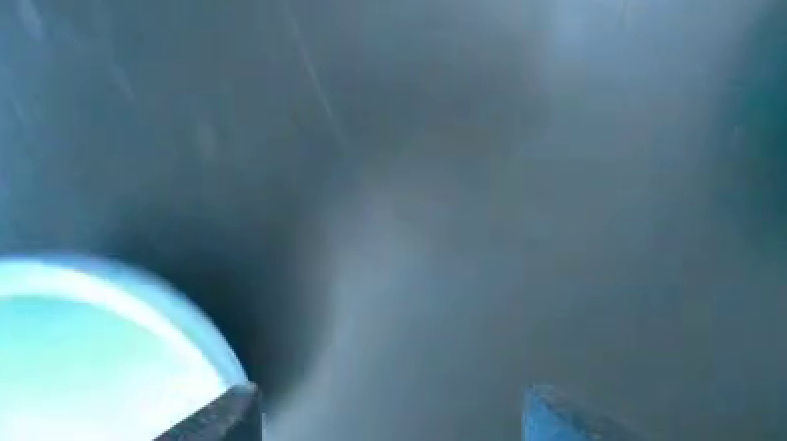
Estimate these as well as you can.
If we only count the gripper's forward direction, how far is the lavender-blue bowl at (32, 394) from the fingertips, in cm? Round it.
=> 17
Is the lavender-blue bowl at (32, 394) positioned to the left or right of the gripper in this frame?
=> left
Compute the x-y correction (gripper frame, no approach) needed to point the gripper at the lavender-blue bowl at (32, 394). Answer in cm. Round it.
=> left 15 and down 9
